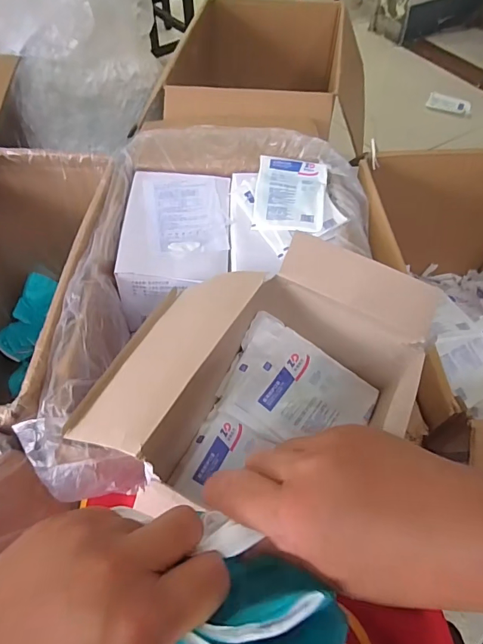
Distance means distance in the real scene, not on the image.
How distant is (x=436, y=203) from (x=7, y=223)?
1156 mm

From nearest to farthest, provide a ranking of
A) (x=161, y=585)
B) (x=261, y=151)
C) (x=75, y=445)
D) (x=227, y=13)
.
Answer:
(x=161, y=585), (x=75, y=445), (x=261, y=151), (x=227, y=13)

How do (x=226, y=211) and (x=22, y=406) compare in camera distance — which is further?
(x=226, y=211)

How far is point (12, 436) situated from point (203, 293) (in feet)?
0.989

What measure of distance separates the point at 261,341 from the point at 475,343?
47.4 cm

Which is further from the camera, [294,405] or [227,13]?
[227,13]

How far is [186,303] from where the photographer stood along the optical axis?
57.3cm

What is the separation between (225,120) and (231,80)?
0.566 m

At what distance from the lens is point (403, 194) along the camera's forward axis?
1.251 m

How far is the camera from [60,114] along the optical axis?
124.7 centimetres

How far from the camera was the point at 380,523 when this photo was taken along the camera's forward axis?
6.61 inches

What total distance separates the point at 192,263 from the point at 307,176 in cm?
28.8

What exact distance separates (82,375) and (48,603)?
0.453 metres

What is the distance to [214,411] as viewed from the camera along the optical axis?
1.871 ft

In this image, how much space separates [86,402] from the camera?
517mm

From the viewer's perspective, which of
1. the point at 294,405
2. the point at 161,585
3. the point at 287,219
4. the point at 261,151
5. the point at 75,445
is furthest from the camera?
the point at 261,151

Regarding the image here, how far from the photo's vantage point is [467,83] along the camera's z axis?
2286mm

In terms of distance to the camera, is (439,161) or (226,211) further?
(439,161)

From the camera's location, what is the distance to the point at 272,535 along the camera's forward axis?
184 mm

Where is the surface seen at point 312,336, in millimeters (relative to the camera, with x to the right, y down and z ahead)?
(96, 19, 566)

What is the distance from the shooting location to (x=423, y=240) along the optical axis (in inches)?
50.42

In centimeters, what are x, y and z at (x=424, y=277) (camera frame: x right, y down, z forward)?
(51.4, -12.4, 116.5)

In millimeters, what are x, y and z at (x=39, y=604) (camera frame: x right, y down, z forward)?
(-75, 106, 155)
